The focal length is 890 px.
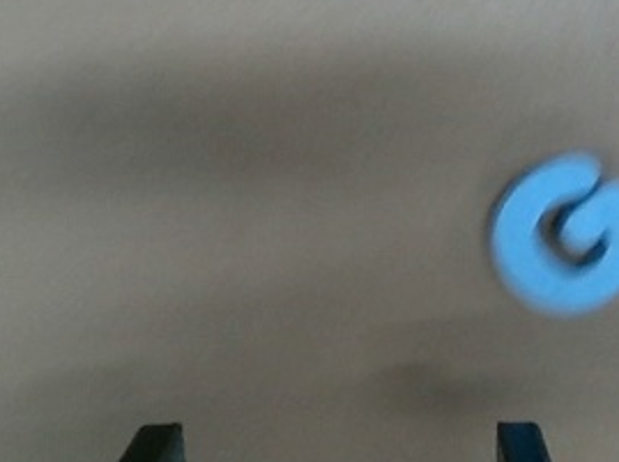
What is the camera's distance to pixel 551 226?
0.19 metres

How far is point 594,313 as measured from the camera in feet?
0.65

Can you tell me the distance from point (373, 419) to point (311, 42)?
87 millimetres

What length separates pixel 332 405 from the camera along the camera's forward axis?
0.685 ft

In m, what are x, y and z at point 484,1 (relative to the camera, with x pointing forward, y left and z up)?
(0.185, -0.038, 0.049)

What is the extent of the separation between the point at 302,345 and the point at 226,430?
27mm

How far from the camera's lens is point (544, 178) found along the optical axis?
18.6 cm

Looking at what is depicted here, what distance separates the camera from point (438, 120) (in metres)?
0.19

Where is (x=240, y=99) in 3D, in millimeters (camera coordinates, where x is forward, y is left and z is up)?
(196, 15, 29)

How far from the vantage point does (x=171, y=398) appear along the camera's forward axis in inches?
8.39

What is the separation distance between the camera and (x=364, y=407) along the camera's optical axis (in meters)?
0.21

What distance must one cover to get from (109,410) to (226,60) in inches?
3.37

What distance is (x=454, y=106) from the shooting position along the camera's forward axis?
19.1 centimetres

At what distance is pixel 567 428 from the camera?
0.20 metres

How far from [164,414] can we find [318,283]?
4.8 cm

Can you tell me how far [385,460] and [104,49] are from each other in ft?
0.37

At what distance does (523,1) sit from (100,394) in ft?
0.43

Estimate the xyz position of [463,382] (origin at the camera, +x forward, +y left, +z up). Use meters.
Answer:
(0.204, -0.035, -0.034)
